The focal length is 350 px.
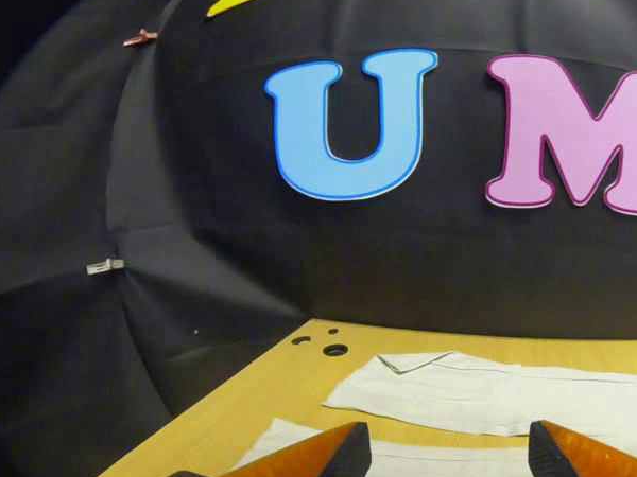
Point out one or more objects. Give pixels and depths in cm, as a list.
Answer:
- wooden table (241, 411): 47.5 cm

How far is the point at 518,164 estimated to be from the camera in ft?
1.511

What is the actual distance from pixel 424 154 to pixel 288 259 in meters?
0.382

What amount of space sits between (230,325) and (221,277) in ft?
0.458

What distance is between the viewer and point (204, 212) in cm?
81.7

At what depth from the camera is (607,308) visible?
0.448m

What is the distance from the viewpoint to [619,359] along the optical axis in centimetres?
39.2

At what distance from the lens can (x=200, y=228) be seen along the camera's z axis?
834 millimetres

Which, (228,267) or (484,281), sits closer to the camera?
(484,281)

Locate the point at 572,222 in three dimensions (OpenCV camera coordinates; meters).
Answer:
(0.409, -0.043, 0.443)

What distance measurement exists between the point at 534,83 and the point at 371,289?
542 millimetres

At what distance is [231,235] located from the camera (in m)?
0.797

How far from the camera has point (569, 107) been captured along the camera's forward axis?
1.282 ft

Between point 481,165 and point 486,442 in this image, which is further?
point 481,165

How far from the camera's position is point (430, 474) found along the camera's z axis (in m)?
0.282

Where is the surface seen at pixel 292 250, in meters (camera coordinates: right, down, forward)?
(-0.057, 0.028, 0.738)

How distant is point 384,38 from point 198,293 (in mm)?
750

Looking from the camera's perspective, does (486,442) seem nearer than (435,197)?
Yes
